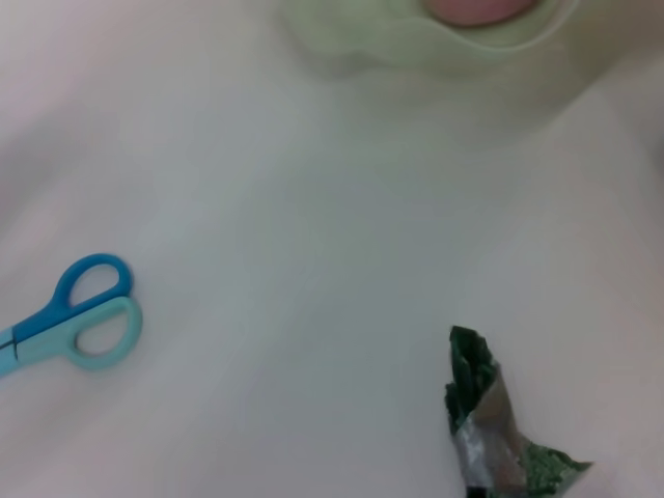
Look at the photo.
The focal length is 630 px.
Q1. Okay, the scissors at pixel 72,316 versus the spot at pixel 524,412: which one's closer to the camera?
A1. spot at pixel 524,412

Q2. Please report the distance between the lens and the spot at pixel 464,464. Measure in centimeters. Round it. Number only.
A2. 20

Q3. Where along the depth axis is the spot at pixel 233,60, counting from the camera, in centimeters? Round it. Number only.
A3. 33

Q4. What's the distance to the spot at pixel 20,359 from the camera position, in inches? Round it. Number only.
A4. 11

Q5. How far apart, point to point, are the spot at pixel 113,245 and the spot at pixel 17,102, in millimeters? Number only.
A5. 130

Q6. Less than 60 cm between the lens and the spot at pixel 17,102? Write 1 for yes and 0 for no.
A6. 1

